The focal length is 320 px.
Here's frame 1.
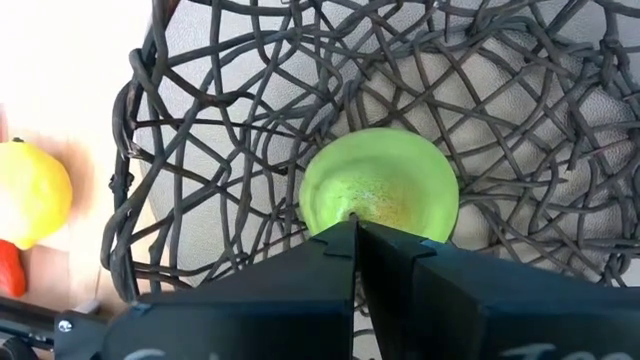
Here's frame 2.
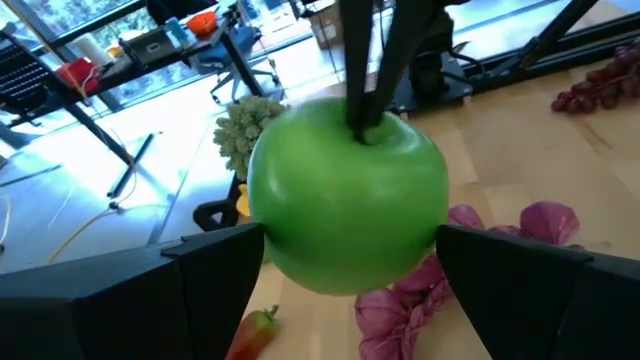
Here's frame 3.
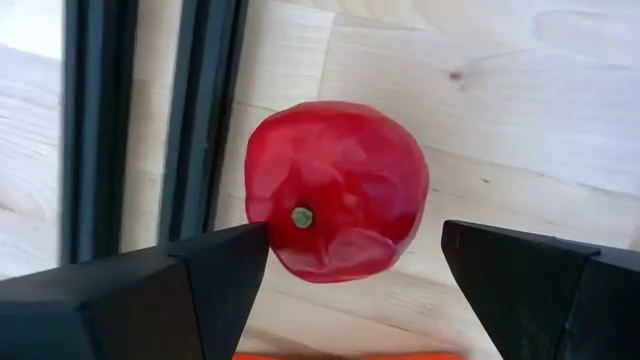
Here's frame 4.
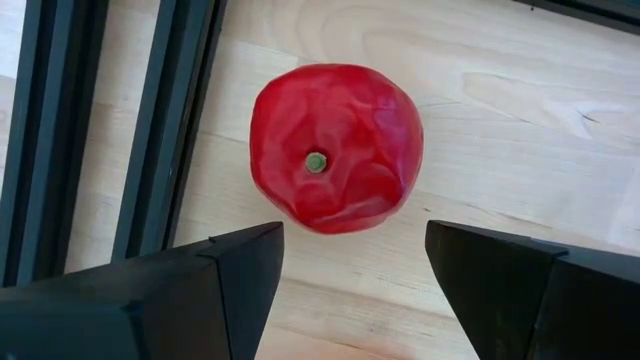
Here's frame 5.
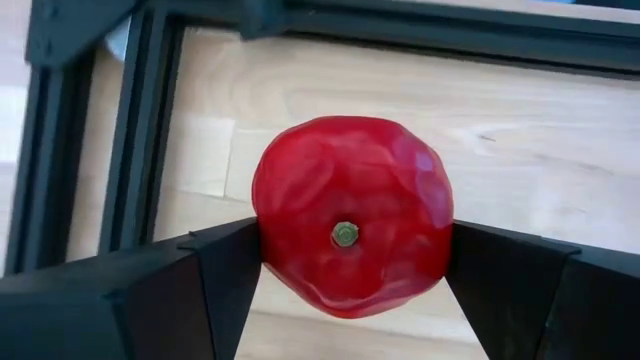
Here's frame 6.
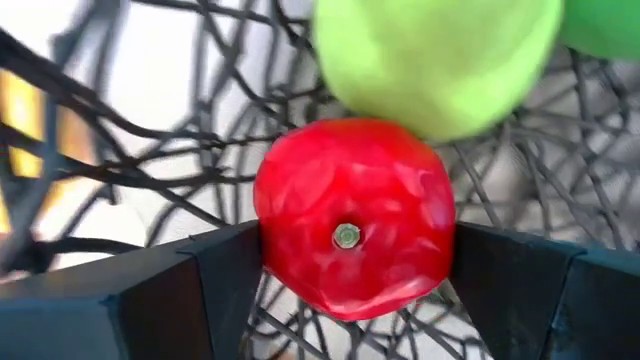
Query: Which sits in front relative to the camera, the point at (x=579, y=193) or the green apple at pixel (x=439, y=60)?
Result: The green apple at pixel (x=439, y=60) sits closer.
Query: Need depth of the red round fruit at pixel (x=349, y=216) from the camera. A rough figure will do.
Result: About 0.09m from the camera.
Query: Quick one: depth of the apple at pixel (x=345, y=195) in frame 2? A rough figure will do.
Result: Its depth is about 0.10m.
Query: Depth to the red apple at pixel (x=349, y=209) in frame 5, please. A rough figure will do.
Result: 0.09m from the camera.
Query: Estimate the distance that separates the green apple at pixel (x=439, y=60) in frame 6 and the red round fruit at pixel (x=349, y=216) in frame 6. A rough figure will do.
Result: They're about 0.05m apart.
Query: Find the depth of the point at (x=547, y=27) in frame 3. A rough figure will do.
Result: Roughly 0.13m.
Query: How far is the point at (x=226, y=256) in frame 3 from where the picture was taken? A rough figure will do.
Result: It's 0.08m away.
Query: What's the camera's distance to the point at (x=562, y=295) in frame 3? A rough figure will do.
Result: 0.07m from the camera.
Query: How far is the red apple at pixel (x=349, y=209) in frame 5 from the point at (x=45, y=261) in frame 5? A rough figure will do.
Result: It comes to 0.20m.
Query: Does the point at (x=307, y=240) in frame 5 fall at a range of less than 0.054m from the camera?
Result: no
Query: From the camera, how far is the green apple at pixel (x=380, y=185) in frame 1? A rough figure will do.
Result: That's 0.12m.
